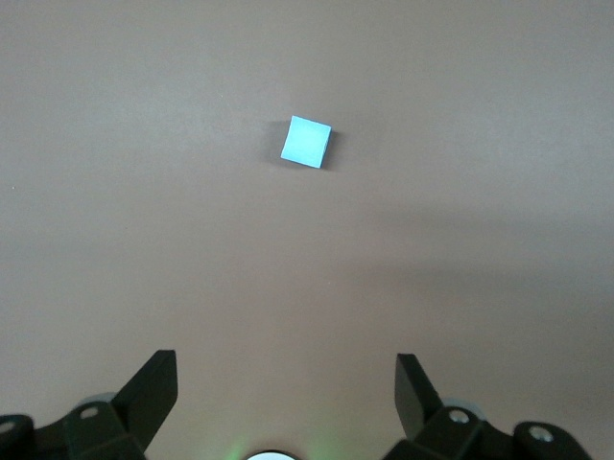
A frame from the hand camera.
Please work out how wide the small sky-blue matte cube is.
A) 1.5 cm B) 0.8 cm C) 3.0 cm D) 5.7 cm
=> D) 5.7 cm
